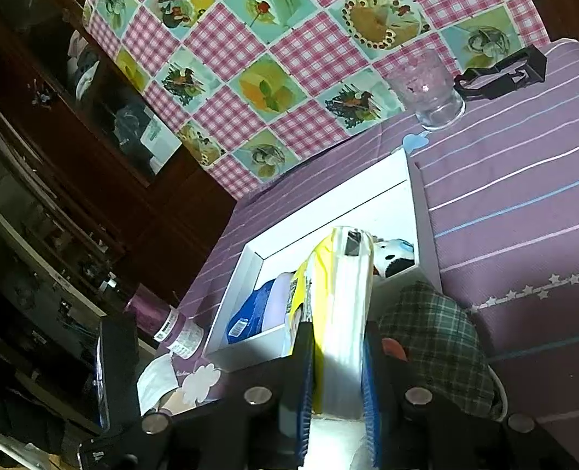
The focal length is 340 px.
For this image, determine the depth of the point at (349, 362).
=> 10.0 cm
What's the range from the camera to the point at (134, 341)?
=> 20.2 cm
distance camera the point at (181, 342)
=> 44.7 cm
Tell me how far it is between the point at (181, 342) and the point at (568, 119).
=> 54.8 cm
Could you estimate how far the point at (568, 119) is from the camera?
=> 23.0 cm
Say the depth of the point at (252, 212).
=> 76.8 cm
